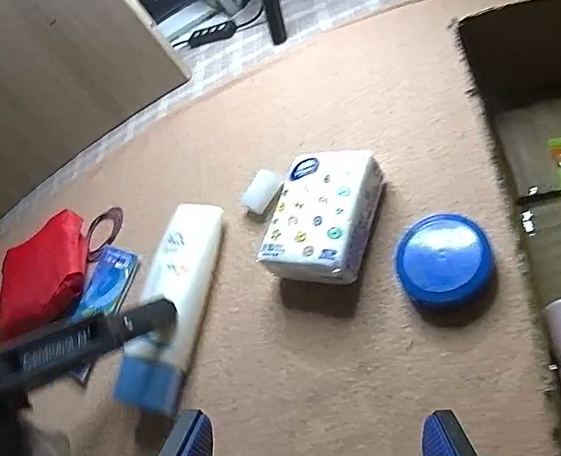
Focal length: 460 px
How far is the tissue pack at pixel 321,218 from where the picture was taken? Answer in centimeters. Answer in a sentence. The range from the camera to the tissue pack at pixel 321,218 is 24.4 cm.
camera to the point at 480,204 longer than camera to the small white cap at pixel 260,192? No.
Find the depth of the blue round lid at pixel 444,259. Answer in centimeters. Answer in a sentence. The blue round lid at pixel 444,259 is at a depth of 21.1 cm.
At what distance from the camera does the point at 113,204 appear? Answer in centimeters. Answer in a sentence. The picture puts the point at 113,204 at a depth of 43.0 cm.
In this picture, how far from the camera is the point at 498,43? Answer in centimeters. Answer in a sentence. The point at 498,43 appears at a camera distance of 22.3 cm.
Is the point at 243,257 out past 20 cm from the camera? Yes.
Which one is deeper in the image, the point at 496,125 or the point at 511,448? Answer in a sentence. From the camera's viewpoint, the farther of the point at 511,448 and the point at 496,125 is the point at 496,125.
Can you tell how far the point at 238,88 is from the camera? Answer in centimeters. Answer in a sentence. Along the camera's viewing axis, the point at 238,88 is 41.2 cm out.
